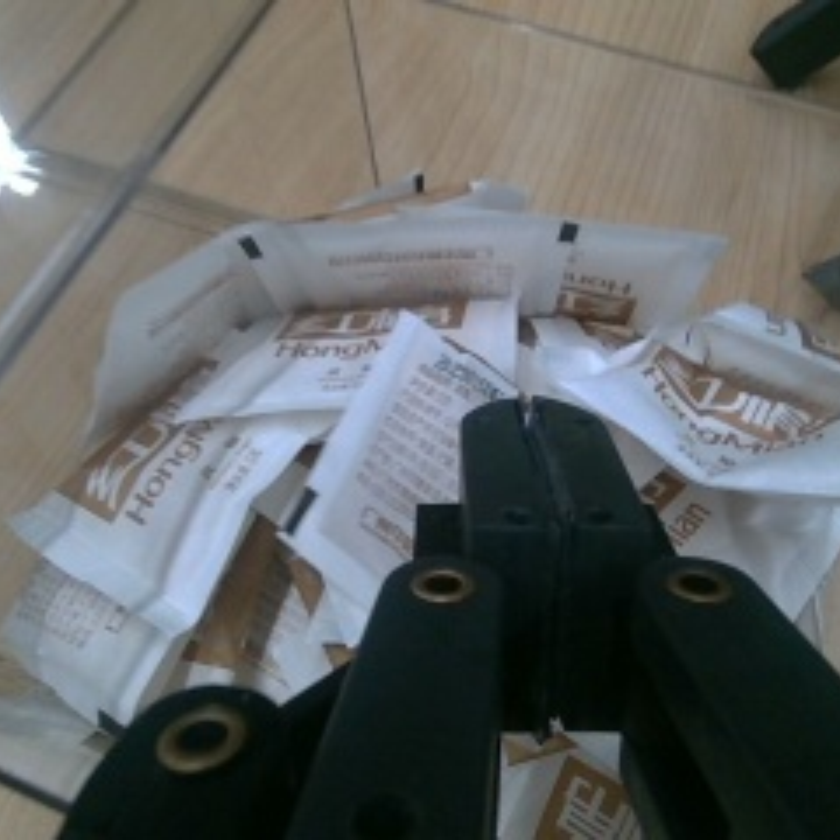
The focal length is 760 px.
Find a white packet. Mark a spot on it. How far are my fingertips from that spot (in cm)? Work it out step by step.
Where the fingertips would meet: pixel (513, 470), depth ≈ 11.4 cm
White packet: pixel (390, 460), depth ≈ 14.2 cm
Forward = object depth - fingertip depth = 14.2 - 11.4 = 2.8 cm
Right of the fingertips ≈ -2.0 cm
Down from the fingertips ≈ 0.0 cm
Total distance = √(forward² + right² + down²) = √(2.8² + (-2.0)² + 0.0²) = 3.4 cm
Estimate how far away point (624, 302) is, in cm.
17.7
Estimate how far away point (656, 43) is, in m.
0.281
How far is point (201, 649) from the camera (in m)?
0.144
